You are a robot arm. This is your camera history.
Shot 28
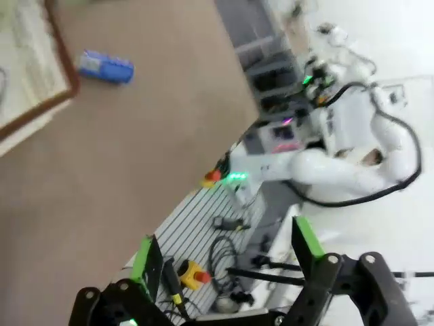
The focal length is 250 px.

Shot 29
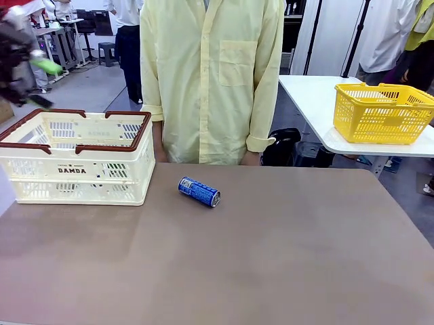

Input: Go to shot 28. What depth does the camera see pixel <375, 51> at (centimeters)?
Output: It's 292.1cm away.
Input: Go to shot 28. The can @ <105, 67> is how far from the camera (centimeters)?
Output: It's roughly 44.7cm from the lens.
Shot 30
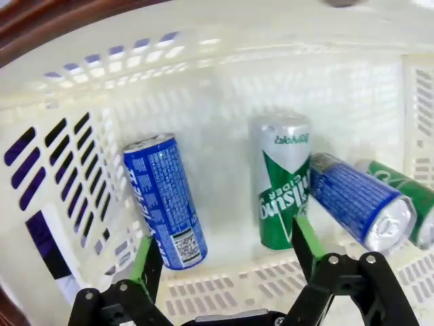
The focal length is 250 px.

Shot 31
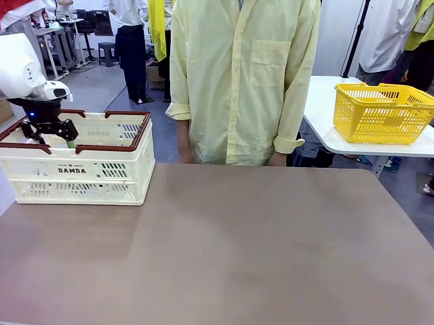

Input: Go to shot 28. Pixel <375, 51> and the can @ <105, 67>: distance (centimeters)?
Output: Looks like 396.3cm.
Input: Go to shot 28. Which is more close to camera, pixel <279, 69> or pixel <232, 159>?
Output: The nearer one is pixel <232, 159>.
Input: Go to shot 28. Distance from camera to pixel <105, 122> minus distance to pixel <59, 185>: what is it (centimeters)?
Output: Pixel <105, 122> is farther by 9.0cm.
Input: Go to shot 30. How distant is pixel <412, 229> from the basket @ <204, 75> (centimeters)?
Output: Close to 23.2cm.
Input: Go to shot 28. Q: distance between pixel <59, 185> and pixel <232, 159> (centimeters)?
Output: Around 73.6cm, point to point.
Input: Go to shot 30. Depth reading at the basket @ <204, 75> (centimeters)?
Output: It's roughly 22.8cm from the lens.
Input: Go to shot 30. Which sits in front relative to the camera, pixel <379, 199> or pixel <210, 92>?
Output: The nearer one is pixel <379, 199>.
